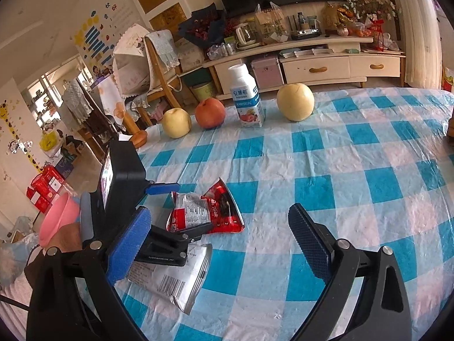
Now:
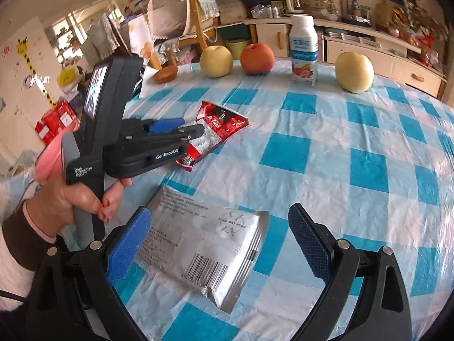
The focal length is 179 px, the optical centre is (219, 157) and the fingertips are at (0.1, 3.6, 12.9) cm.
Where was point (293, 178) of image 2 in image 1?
[244, 219]
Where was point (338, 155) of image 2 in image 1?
[283, 188]
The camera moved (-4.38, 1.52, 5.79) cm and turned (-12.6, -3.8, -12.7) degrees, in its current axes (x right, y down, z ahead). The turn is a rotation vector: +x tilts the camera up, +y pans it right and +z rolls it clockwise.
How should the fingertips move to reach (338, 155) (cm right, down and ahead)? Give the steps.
Match in image 1: (283, 188)
Lens distortion: too large to triangulate
Estimated depth ≈ 18.1 cm
Right of the camera ≈ 14.4 cm
Down from the camera ≈ -0.2 cm
Offset = (right, down, depth) − fingertips = (14.4, -0.2, 18.1) − (0.1, 3.6, 12.9) = (14.3, -3.8, 5.2) cm
Would closing now pinch that exact spot? no
